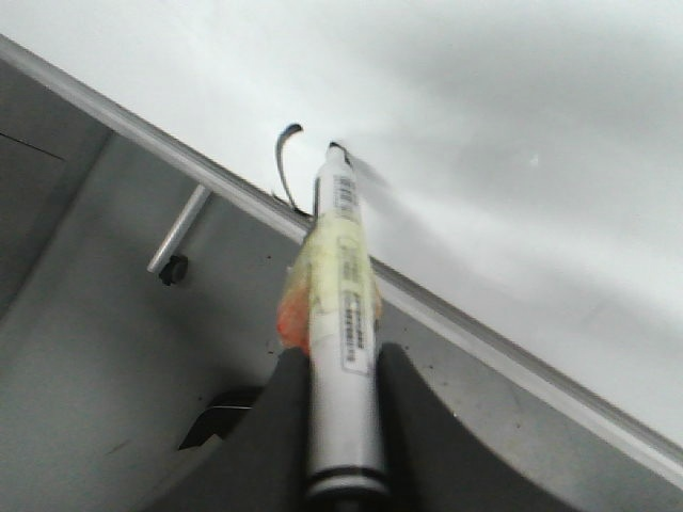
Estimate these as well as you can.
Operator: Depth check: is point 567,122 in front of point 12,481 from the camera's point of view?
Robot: Yes.
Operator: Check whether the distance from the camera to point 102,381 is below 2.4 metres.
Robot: Yes.
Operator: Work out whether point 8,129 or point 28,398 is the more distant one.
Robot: From the camera's viewpoint, the farther of point 8,129 and point 28,398 is point 28,398.
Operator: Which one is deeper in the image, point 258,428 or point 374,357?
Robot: Of point 374,357 and point 258,428, the one sitting further away is point 374,357.
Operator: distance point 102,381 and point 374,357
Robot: As the crow flies, point 102,381 to point 374,357 is 1.241 metres.
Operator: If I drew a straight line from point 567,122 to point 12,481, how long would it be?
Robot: As the crow flies, point 567,122 to point 12,481 is 1.466 metres.
